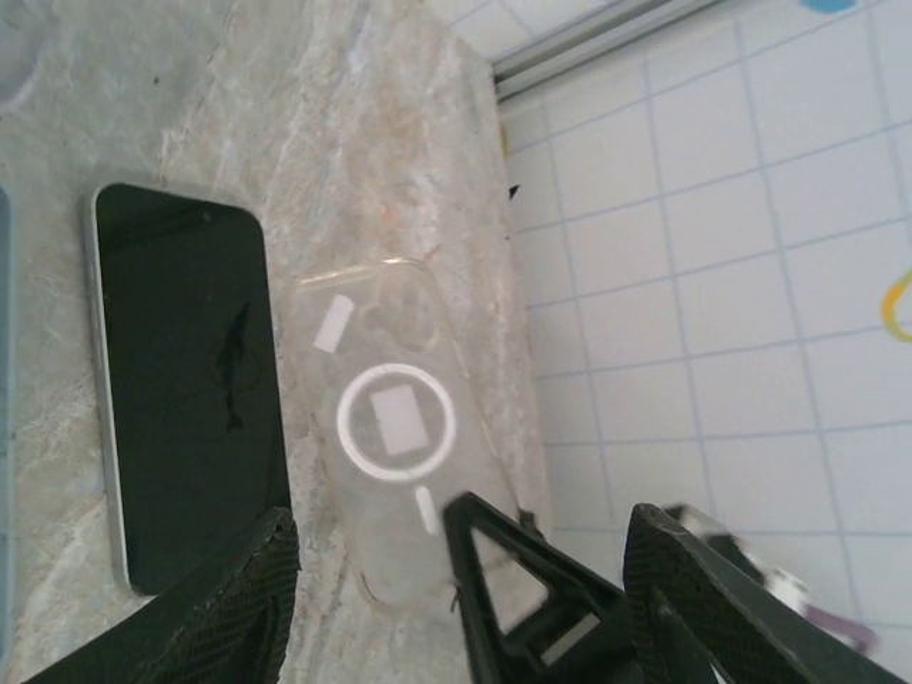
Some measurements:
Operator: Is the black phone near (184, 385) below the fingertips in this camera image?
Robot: No.
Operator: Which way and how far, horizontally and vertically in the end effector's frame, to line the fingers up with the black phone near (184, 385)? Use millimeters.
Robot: The gripper should go 102 mm to the left and 35 mm down.
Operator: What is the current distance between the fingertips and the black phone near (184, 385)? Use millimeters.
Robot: Close to 150 mm.
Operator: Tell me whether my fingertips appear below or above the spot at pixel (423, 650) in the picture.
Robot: The fingertips appear above the spot at pixel (423, 650) in the picture.
